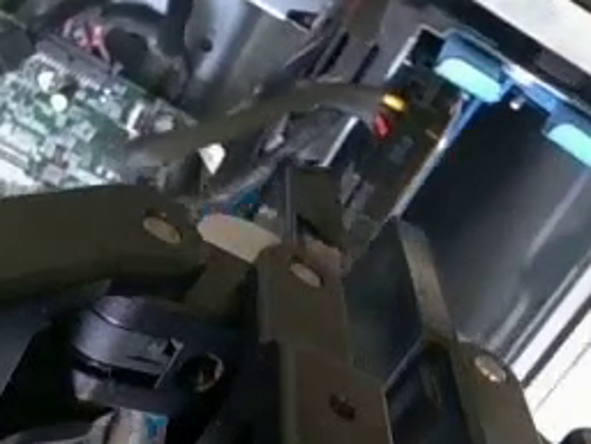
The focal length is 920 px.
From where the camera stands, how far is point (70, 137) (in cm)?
36.6

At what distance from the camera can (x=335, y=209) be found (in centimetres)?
14.2

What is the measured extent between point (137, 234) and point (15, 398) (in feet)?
0.075

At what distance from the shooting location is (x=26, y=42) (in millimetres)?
331

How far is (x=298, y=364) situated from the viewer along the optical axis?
9.3 centimetres

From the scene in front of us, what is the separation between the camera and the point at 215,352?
0.107 meters

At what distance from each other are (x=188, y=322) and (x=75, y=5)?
258mm

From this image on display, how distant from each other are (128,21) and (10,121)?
0.064m

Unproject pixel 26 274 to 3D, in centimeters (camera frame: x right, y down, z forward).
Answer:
(-2.6, 0.5, 9.0)

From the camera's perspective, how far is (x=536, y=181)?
29.0 cm

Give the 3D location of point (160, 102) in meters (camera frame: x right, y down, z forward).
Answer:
(-0.053, -0.046, 0.362)

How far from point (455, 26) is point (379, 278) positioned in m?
0.096

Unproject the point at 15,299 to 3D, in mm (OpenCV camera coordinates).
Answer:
(-27, 8, 88)

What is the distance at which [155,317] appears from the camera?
10.3 centimetres

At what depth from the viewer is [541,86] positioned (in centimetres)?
22.6

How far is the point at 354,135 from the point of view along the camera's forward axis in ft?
0.775

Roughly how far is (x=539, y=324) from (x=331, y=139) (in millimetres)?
73
